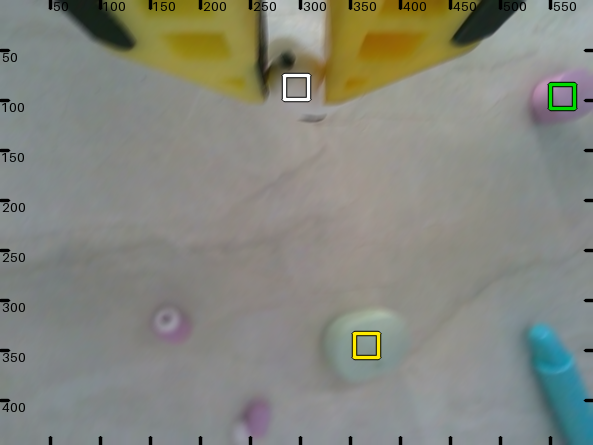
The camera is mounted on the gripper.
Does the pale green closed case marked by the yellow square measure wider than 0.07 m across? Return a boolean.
false
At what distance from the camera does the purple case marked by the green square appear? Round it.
0.30 m
